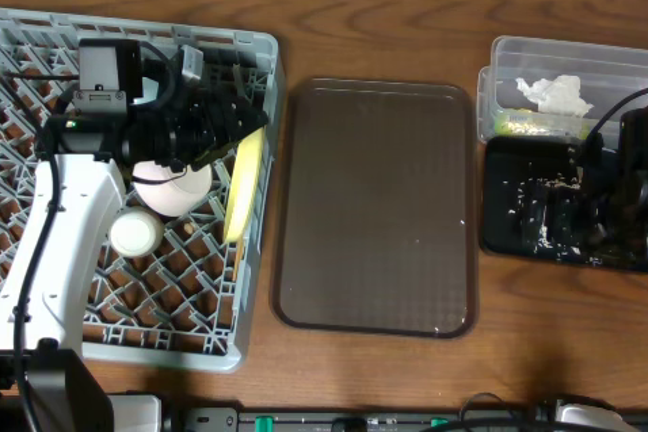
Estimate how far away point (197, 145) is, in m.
0.685
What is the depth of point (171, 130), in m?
0.658
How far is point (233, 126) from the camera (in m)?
0.680
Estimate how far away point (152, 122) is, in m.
0.646
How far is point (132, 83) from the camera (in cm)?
62.1
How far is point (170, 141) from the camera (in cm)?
65.9
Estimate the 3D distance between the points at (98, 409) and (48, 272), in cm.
10.9
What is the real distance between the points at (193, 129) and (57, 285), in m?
0.268
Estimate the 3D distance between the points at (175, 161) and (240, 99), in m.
0.107
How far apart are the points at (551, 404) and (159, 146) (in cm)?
52.1
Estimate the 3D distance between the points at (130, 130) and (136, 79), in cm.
8.3
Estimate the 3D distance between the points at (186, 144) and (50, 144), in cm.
16.3
